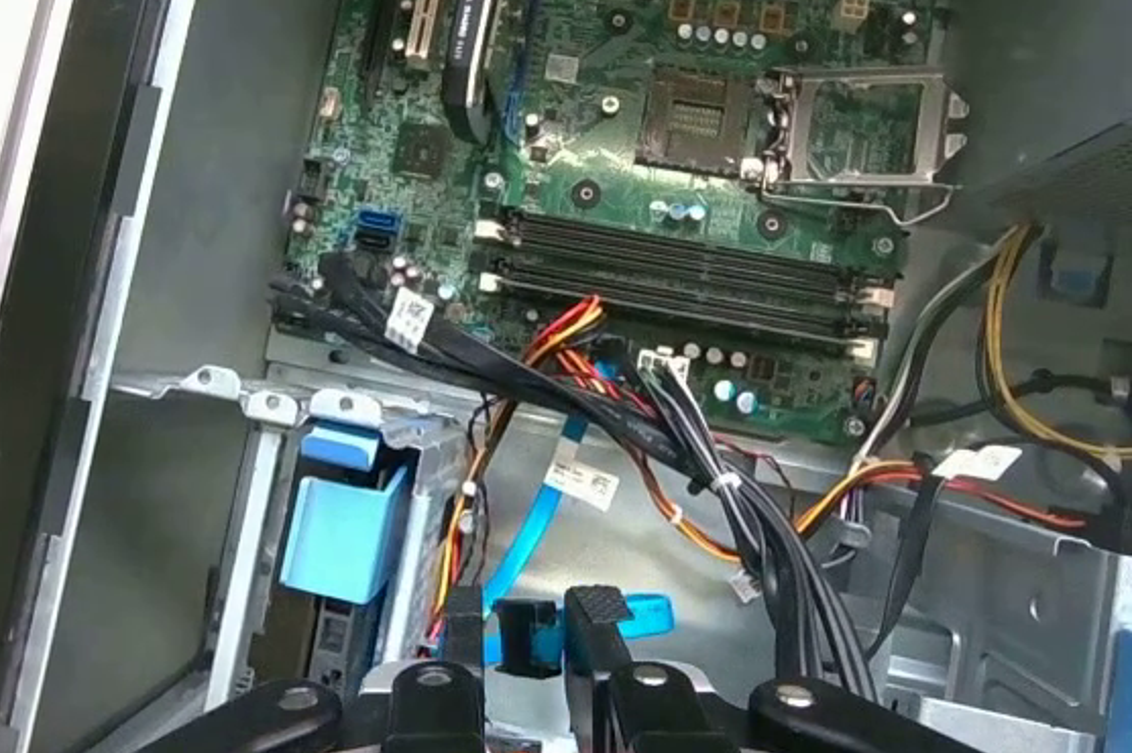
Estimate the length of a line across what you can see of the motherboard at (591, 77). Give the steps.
Physical span: about 24.9 cm
Edge pixels: (339, 17), (939, 160)
Apparent span = sqrt((939 - 339)^2 + (160 - 17)^2) = 617 px
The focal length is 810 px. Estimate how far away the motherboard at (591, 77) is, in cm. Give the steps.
Distance = focal length * physical span / apparent span = 810 * 24.9 / 617 = 32.7 cm
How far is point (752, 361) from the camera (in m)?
0.31
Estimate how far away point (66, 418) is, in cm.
18.7
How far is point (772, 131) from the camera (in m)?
0.33
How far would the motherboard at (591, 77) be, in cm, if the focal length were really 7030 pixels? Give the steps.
Distance = focal length * physical span / apparent span = 7030 * 24.9 / 617 = 283.7 cm
